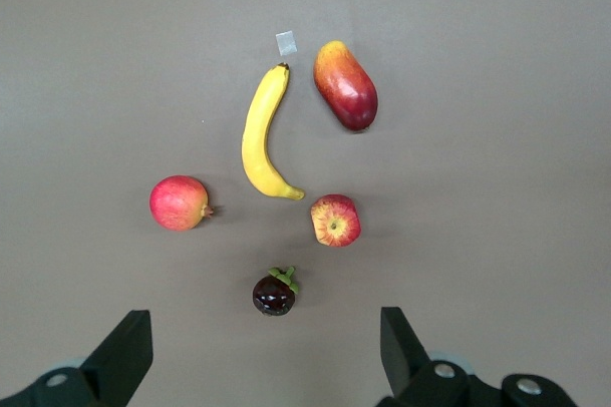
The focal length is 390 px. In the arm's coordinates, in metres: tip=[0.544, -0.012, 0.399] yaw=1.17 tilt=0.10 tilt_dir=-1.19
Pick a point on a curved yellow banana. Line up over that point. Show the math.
Curved yellow banana: at (262, 173)
Going straight down, the gripper lands at: (306, 168)
Error right in the picture ≈ -0.060 m
Error up in the picture ≈ -0.002 m
Picture right, in the arm's axes = (cos(yaw), sin(yaw)) = (cos(1.17), sin(1.17)) = (0.390, 0.921)
Picture up, in the arm's axes = (-sin(yaw), cos(yaw)) = (-0.921, 0.390)
Move = error right · picture right + error up · picture up = -0.060 · (0.390, 0.921) + (-0.002) · (-0.921, 0.390) = (-0.022, -0.056) m
Goal = tip + move = (0.544, -0.012) + (-0.022, -0.056) = (0.522, -0.068) m
Length of the move = √((-0.022)² + (-0.056)²) = 0.060 m
Already lined up (within 0.02 m)? 0.060 ≥ 0.02, so no
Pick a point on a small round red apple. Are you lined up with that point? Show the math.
Small round red apple: at (335, 219)
Going straight down, the gripper lands at: (306, 168)
Error right in the picture ≈ 0.040 m
Error up in the picture ≈ -0.058 m
Picture right, in the arm's axes = (cos(yaw), sin(yaw)) = (cos(1.17), sin(1.17)) = (0.390, 0.921)
Picture up, in the arm's axes = (-sin(yaw), cos(yaw)) = (-0.921, 0.390)
Move = error right · picture right + error up · picture up = 0.040 · (0.390, 0.921) + (-0.058) · (-0.921, 0.390) = (0.069, 0.014) m
Goal = tip + move = (0.544, -0.012) + (0.069, 0.014) = (0.613, 0.002) m
Length of the move = √(0.069² + 0.014²) = 0.070 m
Lined up (within 0.02 m)? 0.070 ≥ 0.02, so no
